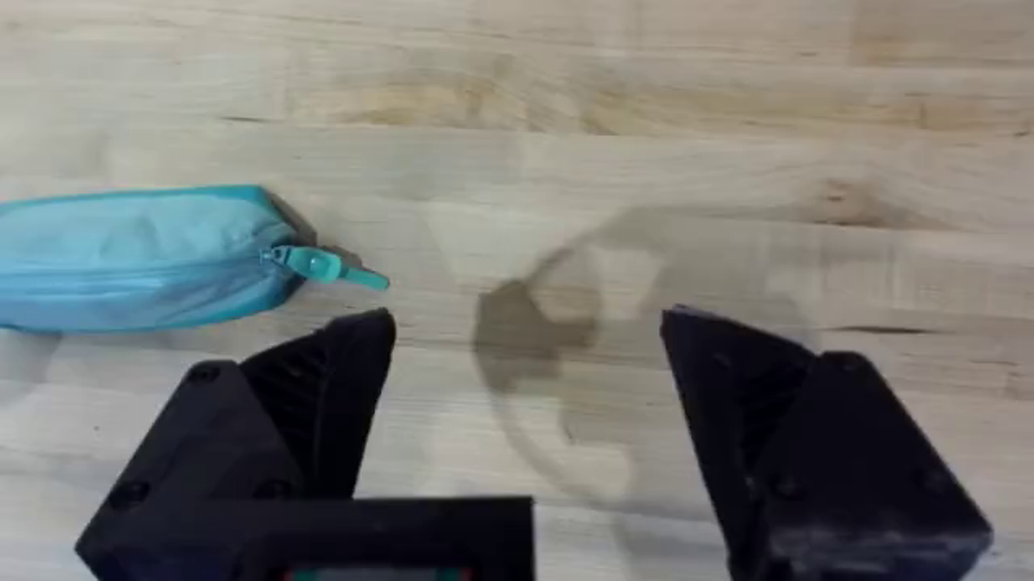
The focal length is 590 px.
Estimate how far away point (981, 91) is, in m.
0.33
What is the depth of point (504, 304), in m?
0.36
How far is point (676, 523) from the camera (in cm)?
34.8
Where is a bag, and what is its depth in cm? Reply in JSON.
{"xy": [167, 259], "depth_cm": 30.4}
